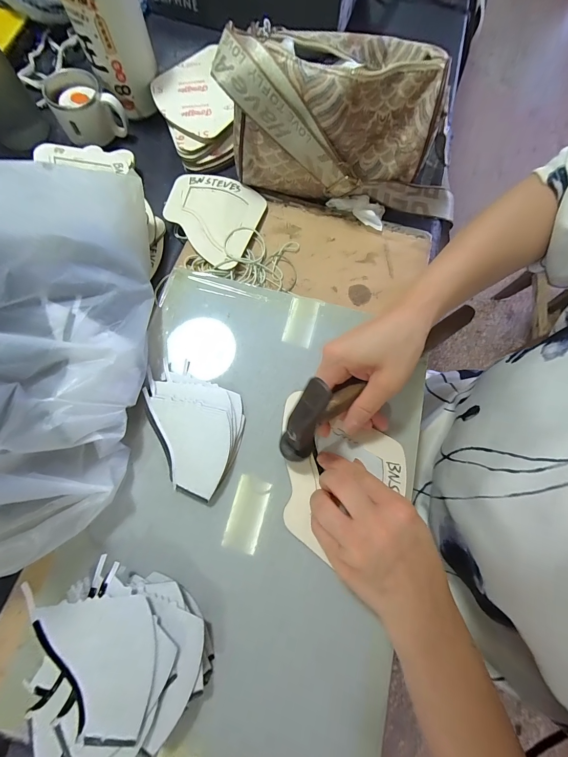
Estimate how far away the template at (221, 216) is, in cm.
37.4
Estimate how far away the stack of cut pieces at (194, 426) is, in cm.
28.0
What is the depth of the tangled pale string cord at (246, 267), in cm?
35.9
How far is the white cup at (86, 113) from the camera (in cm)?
40.3
